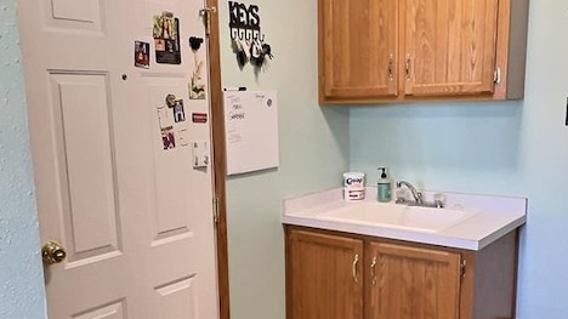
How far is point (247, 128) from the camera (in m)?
2.56
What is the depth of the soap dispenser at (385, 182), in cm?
305.3
